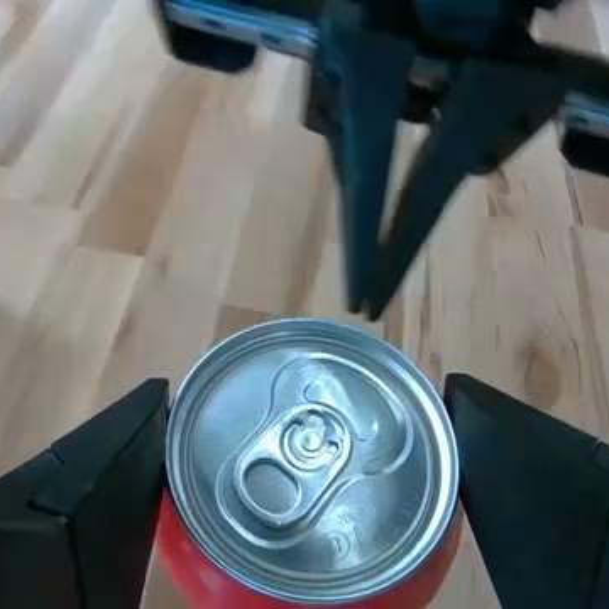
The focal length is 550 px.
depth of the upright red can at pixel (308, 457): 0.100 metres
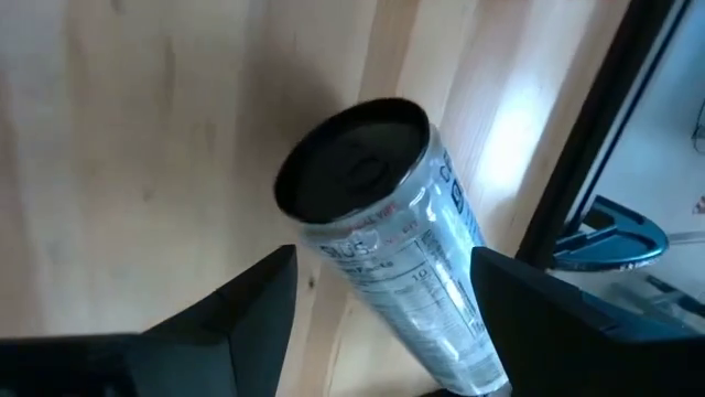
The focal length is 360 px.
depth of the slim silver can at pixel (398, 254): 0.100 metres
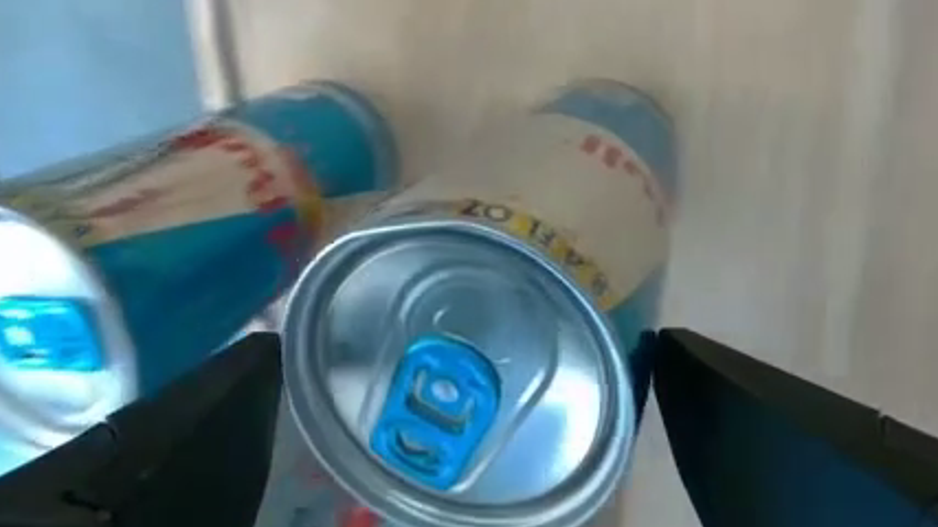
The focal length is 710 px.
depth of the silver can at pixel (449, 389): 0.102 metres
